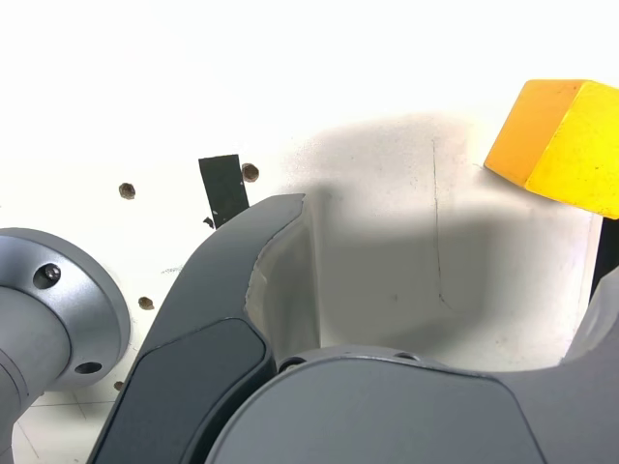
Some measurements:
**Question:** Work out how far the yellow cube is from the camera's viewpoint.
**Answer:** Roughly 13.2 cm.

